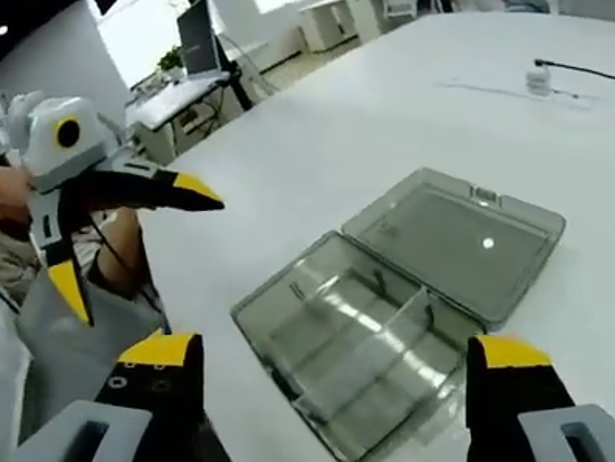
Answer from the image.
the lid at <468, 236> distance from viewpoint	24.8 cm.
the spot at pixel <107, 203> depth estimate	26.9 cm.
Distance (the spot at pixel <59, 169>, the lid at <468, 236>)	34.4 cm.
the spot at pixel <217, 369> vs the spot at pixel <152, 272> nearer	The spot at pixel <217, 369>.
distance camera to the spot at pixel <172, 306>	37.6 cm.
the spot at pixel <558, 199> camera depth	25.1 cm.
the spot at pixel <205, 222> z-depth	48.9 cm.
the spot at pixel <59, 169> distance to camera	21.0 cm.
